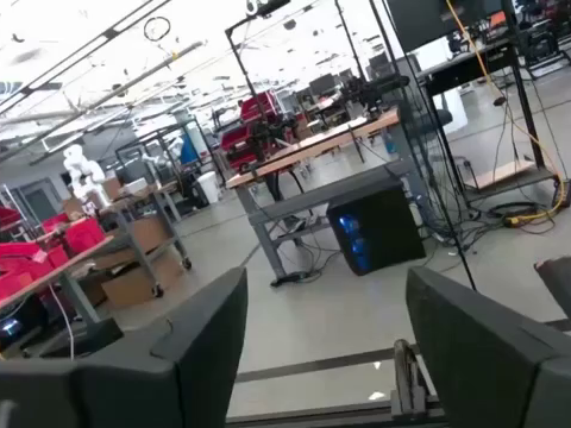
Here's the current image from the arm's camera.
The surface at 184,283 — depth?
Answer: 362.6 centimetres
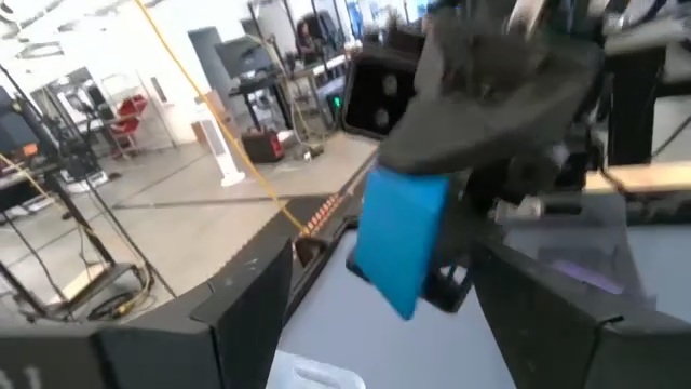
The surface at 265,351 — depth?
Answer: 8.3 centimetres
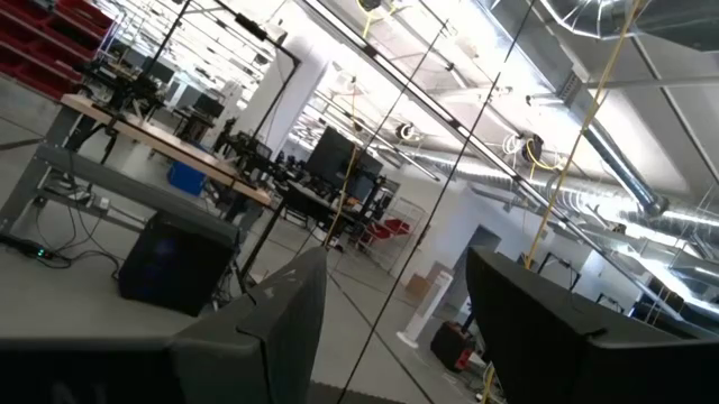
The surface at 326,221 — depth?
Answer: 277.6 centimetres
